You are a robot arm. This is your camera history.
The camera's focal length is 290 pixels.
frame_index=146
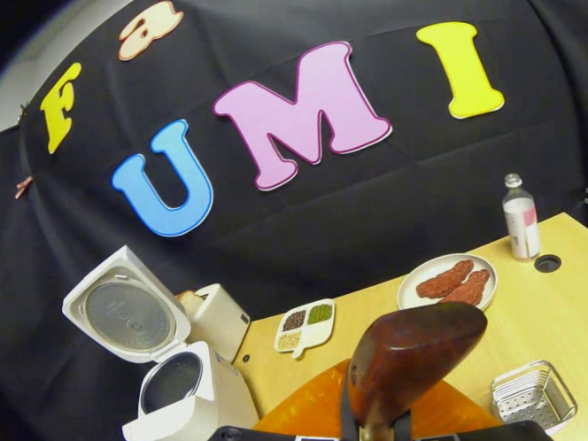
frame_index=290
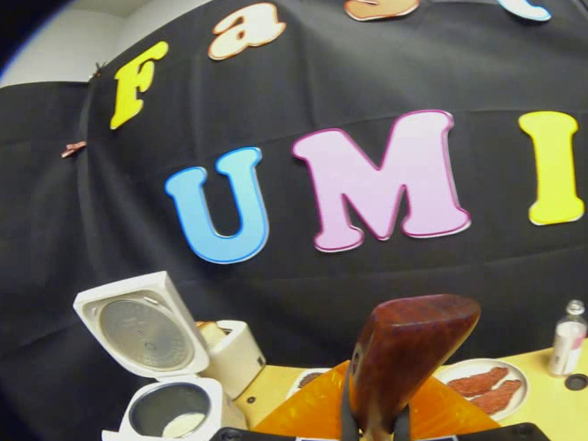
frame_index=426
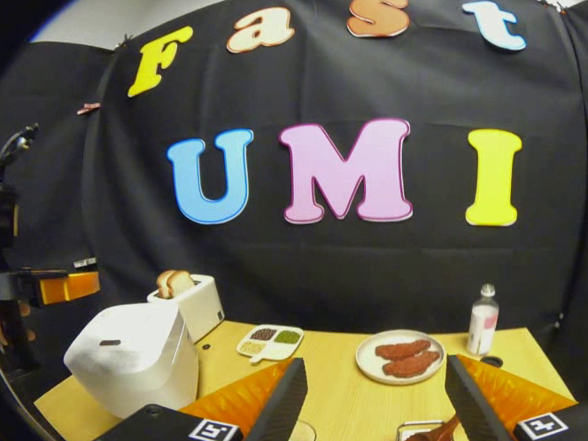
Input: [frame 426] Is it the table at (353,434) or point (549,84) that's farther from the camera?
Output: Point (549,84) is deeper.
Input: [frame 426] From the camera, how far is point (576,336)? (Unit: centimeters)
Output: Somewhere near 47.4 centimeters.
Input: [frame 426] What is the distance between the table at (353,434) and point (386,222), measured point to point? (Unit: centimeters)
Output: Best guess: 57.8 centimeters.
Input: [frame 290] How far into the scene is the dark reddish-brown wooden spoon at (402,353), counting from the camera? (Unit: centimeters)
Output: 6.0 centimeters, roughly.
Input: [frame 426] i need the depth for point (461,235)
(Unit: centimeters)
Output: 66.4 centimeters.
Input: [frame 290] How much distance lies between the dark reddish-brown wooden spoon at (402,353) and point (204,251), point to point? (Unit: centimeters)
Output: Close to 74.8 centimeters.
